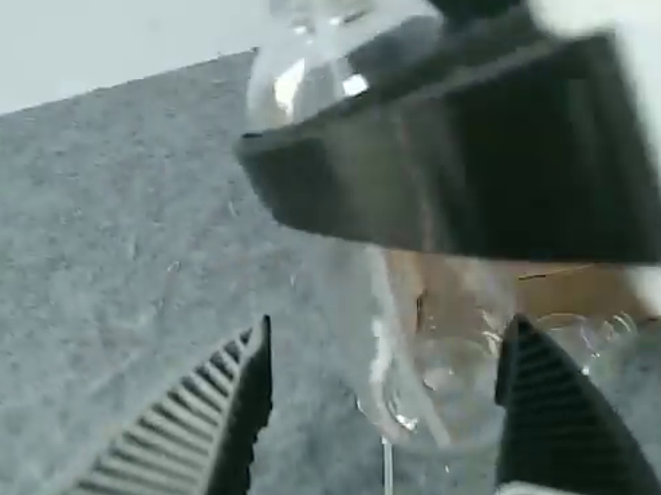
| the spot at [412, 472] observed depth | 0.262m. |
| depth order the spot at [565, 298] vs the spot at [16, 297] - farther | The spot at [16, 297]. |
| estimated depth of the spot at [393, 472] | 0.263m. |
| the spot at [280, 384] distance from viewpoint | 0.298m. |
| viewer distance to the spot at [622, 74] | 0.053m. |
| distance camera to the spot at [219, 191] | 0.404m. |
